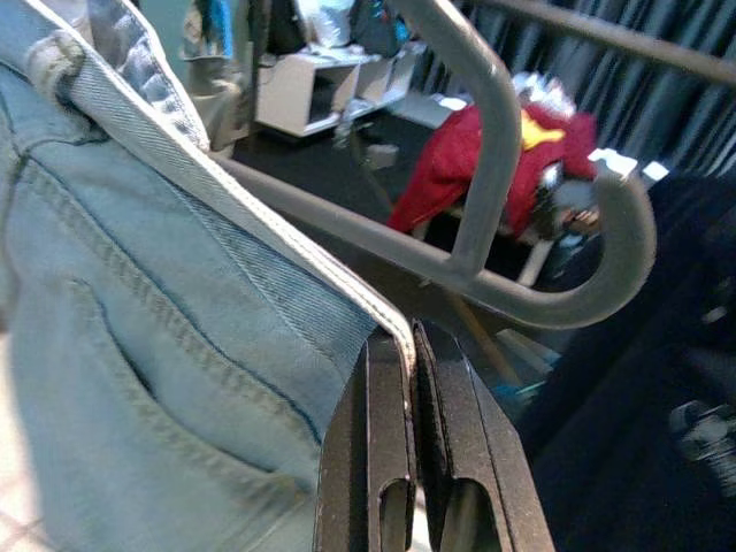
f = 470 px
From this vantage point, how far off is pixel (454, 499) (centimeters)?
6.6
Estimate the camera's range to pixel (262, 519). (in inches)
4.7
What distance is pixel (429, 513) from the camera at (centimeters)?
7.3
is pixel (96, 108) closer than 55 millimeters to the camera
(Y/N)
N
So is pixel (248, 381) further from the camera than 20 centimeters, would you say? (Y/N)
N
